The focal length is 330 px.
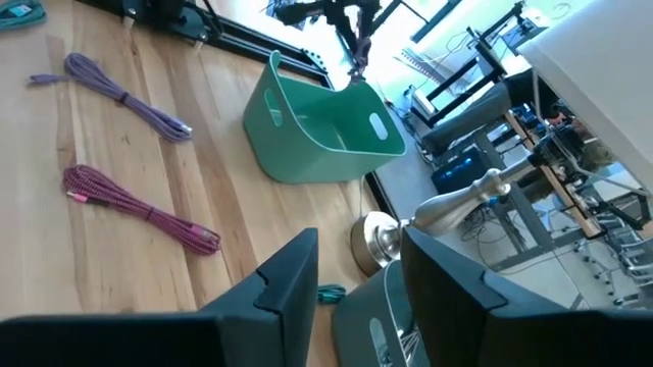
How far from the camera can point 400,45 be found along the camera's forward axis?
3.89 meters

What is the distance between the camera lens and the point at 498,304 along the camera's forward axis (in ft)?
0.20

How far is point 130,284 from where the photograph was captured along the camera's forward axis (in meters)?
0.32

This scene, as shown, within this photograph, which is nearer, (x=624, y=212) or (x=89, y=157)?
(x=89, y=157)

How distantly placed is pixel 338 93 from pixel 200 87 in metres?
0.26

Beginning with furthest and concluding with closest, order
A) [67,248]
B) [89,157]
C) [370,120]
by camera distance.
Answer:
[370,120] > [89,157] > [67,248]

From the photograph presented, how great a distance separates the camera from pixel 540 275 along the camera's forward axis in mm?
3424

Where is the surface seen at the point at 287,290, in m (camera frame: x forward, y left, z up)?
(0.065, 0.009, -0.021)

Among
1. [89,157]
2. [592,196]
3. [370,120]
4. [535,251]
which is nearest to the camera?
[89,157]

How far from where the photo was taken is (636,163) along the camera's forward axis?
288 mm

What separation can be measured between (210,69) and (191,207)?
273 millimetres

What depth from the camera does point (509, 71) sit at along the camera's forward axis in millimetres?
2992

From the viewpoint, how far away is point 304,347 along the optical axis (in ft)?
0.27

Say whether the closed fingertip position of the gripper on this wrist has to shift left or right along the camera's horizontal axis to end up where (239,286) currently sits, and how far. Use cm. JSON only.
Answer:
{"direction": "left", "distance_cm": 3.0}

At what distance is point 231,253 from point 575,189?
119.39 inches

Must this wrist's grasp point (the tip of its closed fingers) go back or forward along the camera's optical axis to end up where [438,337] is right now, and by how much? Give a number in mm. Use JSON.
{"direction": "back", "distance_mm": 31}

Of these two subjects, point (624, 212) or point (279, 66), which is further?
point (624, 212)

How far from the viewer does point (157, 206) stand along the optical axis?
374 mm

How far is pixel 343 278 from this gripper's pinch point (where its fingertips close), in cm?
42.3

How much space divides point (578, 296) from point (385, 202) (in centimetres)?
445.1

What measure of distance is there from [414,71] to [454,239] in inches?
84.13

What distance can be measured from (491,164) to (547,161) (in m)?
2.60

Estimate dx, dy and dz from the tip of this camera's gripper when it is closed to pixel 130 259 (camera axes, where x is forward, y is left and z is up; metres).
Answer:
(0.218, 0.215, -0.058)

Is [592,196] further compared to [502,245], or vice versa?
[502,245]

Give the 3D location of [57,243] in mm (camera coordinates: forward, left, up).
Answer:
(295, 250, -54)

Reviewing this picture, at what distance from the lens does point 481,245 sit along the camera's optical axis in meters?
3.10

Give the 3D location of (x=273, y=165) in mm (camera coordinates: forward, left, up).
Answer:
(497, 90, 27)
